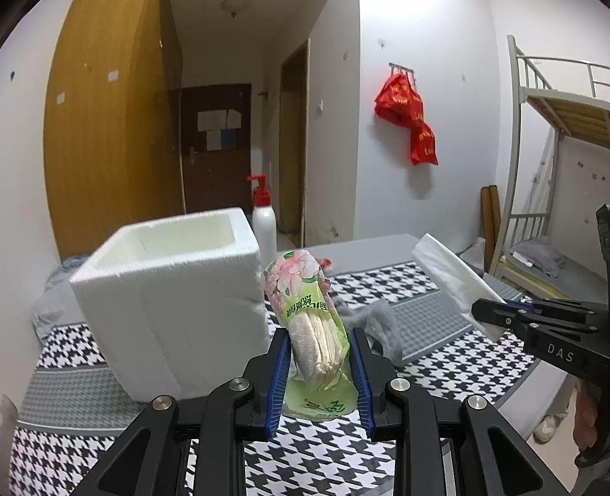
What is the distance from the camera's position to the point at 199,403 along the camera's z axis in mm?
71

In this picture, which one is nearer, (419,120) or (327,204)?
(419,120)

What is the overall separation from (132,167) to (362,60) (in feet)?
4.729

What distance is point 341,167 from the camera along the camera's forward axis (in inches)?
63.58

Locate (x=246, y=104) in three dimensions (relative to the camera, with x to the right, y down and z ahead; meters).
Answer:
(-0.885, -2.148, 3.378)

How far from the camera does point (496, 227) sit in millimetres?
1952

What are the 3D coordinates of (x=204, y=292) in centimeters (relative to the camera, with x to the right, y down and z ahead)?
(-8.2, 3.5, 19.8)

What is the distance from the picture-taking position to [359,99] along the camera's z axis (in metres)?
1.288

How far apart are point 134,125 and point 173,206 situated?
157.1cm

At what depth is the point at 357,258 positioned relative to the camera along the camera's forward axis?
58.4 centimetres

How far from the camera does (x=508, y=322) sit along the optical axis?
14.5 cm

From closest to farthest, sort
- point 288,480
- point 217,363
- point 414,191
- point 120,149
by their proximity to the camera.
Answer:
point 288,480 → point 217,363 → point 120,149 → point 414,191

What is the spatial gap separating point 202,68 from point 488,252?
4.299m

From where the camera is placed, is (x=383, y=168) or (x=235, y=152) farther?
(x=235, y=152)

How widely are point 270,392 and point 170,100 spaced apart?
3.147m

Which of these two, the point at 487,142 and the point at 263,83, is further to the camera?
the point at 263,83

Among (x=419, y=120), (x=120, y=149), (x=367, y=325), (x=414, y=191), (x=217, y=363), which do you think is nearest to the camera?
(x=217, y=363)

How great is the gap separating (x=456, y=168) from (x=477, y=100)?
70.5 cm

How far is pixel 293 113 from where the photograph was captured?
102.02 inches

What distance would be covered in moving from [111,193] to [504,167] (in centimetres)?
304.7

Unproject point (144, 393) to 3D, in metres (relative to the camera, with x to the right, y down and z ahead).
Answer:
(-0.177, 0.152, 0.208)

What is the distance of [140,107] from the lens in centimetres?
121.6

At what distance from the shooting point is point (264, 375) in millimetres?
85
